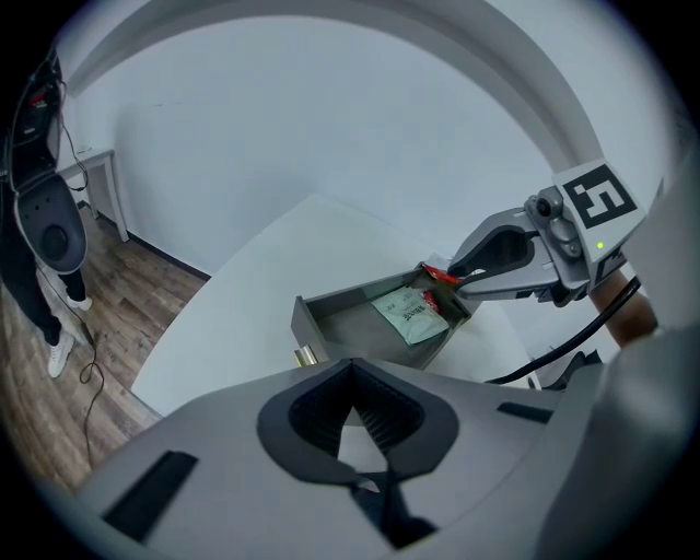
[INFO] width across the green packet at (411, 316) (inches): 3.4
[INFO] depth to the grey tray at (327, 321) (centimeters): 18.8
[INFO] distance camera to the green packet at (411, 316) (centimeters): 22.6
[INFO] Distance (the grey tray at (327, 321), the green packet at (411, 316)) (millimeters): 121
